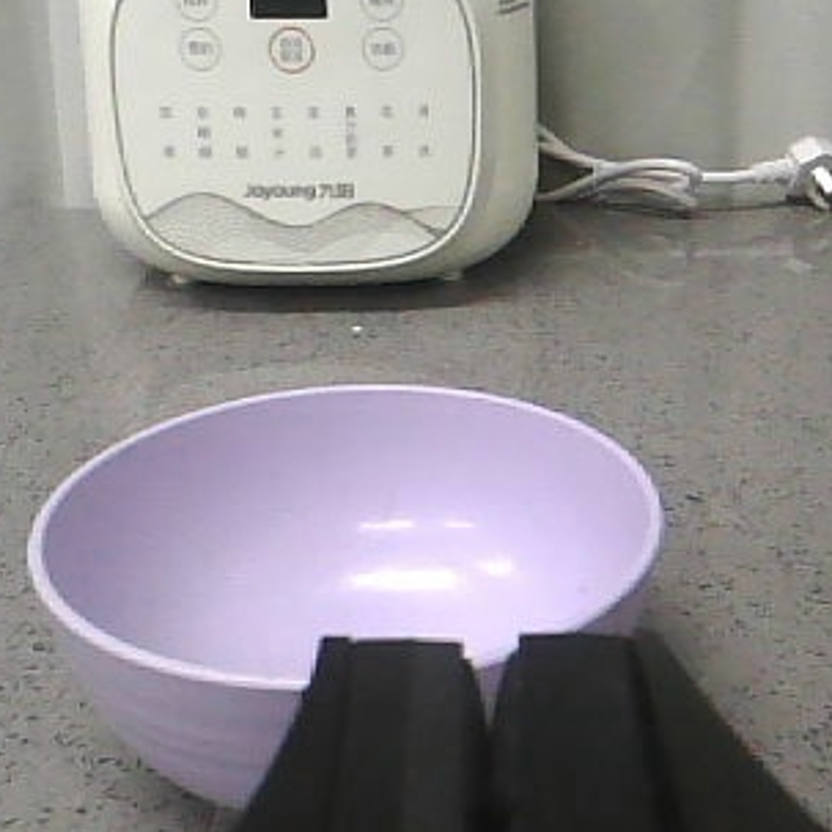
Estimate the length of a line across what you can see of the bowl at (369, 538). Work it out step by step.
True span ≈ 13.2 cm
Edges: (72, 671), (602, 435)
Apparent span = √((602 − 72)² + (671 − 435)²) = 580 px
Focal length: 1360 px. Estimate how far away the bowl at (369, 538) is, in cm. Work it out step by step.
Depth = focal length × true span ÷ apparent span = 1360 × 13.2 ÷ 580 = 31.0 cm
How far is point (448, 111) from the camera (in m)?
0.550
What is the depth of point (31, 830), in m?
0.285
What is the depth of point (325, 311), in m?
0.582
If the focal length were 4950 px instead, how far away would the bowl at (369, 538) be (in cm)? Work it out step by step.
Depth = focal length × true span ÷ apparent span = 4950 × 13.2 ÷ 580 = 112.7 cm
